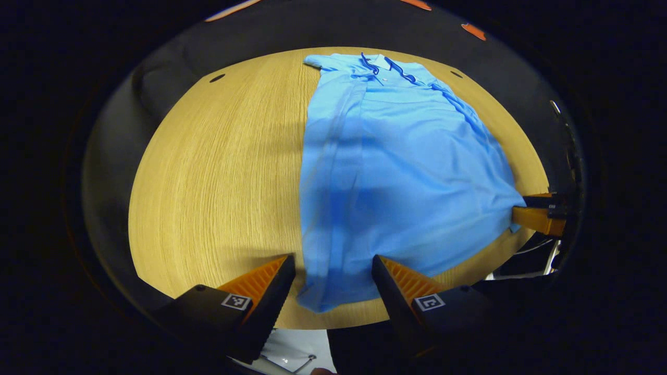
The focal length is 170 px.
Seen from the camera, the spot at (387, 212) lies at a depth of 0.159 meters.
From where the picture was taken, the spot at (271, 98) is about 0.230 meters away.
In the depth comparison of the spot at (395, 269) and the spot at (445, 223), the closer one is the spot at (395, 269).
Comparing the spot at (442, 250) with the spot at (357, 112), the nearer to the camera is the spot at (442, 250).
